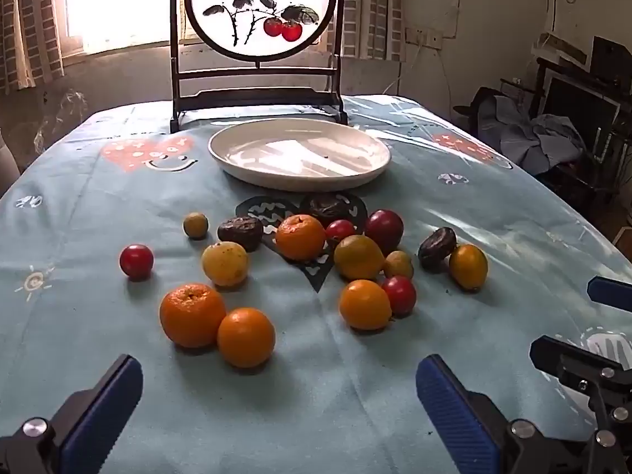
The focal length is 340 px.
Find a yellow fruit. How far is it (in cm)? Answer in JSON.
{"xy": [223, 261], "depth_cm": 26.4}
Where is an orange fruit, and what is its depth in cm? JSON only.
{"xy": [193, 309], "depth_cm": 21.5}
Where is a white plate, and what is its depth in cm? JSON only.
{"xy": [282, 154], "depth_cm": 49.7}
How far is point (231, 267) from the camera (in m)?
0.27
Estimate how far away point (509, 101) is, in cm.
105.6
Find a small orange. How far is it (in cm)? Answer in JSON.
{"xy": [301, 236], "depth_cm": 29.5}
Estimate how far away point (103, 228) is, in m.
0.34
